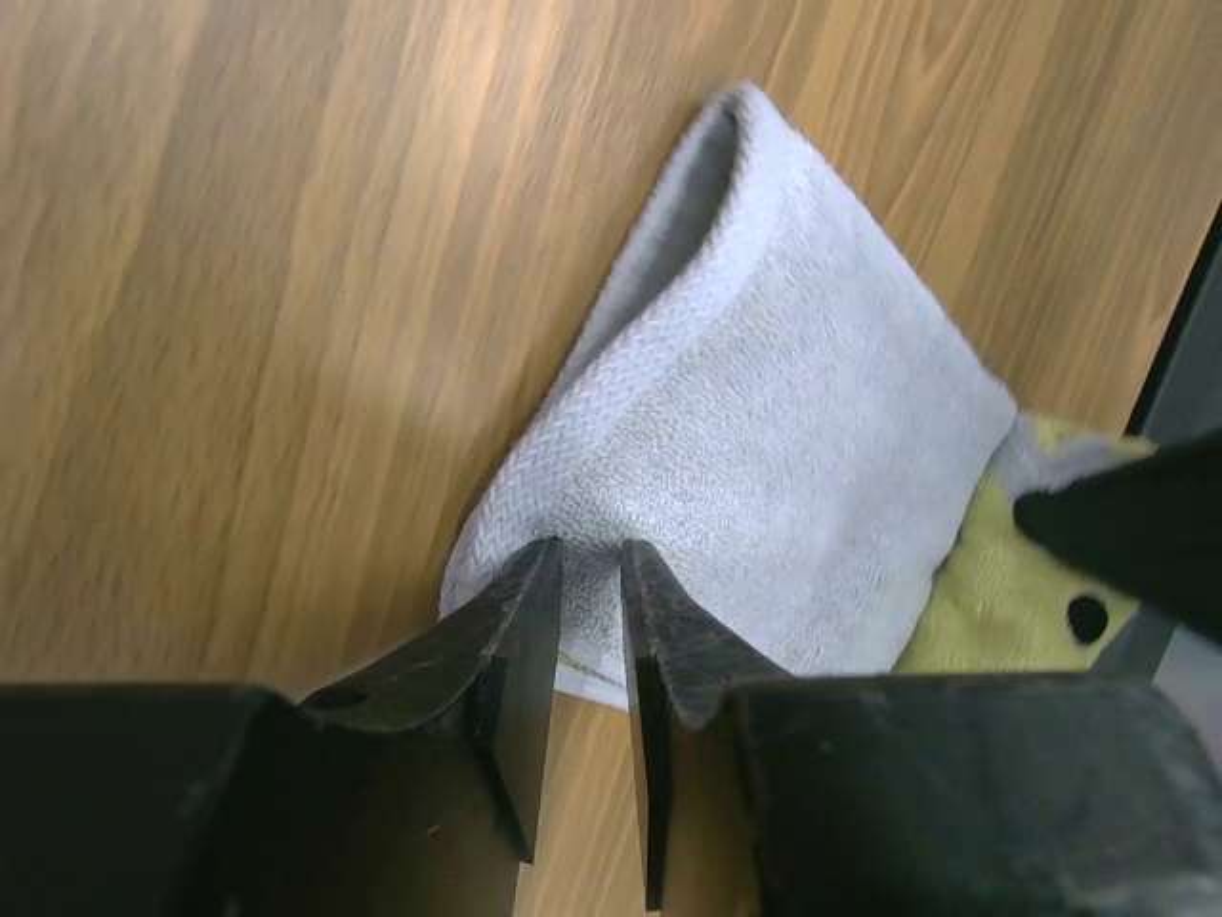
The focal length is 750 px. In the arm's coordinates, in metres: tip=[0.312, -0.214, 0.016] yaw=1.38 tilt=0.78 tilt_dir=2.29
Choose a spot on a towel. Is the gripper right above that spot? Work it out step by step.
Towel: pixel (764, 440)
Going straight down, the gripper lands at: (575, 542)
Gap right in the picture ~ 0.051 m
Gap up in the picture ~ 0.014 m
Picture right, in the arm's axes = (cos(yaw), sin(yaw)) = (cos(1.38), sin(1.38)) = (0.190, 0.982)
Picture up, in the arm's axes = (-sin(yaw), cos(yaw)) = (-0.982, 0.190)
Move = gap right * picture right + gap up * picture up = 0.051 * (0.190, 0.982) + 0.014 * (-0.982, 0.190) = (-0.004, 0.053) m
Goal = tip + move = (0.312, -0.214) + (-0.004, 0.053) = (0.308, -0.161) m
Distance to move = sqrt((-0.004)**2 + 0.053**2) = 0.053 m
Lined up (within 0.02 m)? 0.053 >= 0.02, so no
